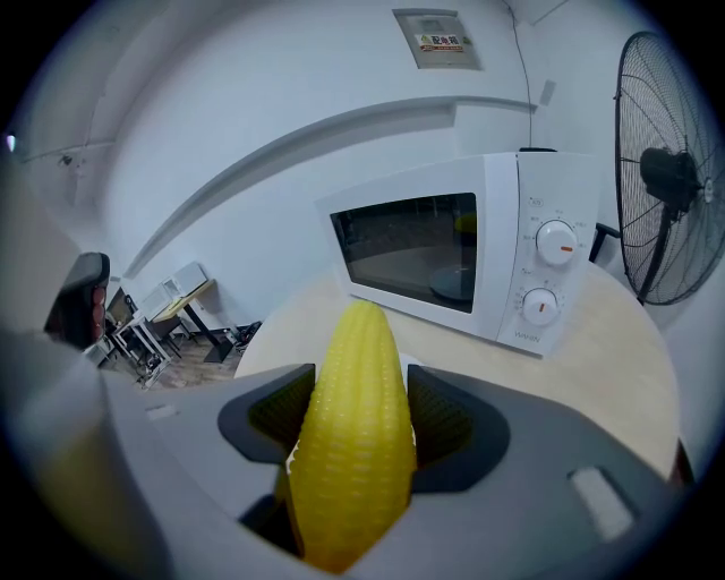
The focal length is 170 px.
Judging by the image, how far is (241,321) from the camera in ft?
5.824

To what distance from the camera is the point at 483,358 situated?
213 mm

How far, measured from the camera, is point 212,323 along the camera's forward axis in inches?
73.60

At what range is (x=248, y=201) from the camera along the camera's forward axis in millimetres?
1115

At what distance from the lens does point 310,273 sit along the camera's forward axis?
1403 millimetres

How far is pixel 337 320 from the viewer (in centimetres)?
39.2

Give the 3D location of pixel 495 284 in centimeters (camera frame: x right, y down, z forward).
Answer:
(15.8, 0.0, 17.4)

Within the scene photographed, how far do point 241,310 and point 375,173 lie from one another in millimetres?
1900

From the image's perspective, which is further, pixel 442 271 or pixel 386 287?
pixel 386 287

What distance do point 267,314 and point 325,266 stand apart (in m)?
0.903

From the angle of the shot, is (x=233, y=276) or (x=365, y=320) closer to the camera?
(x=365, y=320)

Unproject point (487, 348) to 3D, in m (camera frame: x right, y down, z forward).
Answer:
(0.195, 0.099, 0.223)

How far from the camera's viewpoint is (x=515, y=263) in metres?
0.145

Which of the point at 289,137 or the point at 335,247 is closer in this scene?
the point at 335,247

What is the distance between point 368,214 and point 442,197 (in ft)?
0.410

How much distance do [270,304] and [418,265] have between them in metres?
1.706

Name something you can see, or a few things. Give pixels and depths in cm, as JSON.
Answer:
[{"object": "microwave", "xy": [465, 244], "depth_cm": 18.8}]

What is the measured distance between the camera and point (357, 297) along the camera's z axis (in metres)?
0.456
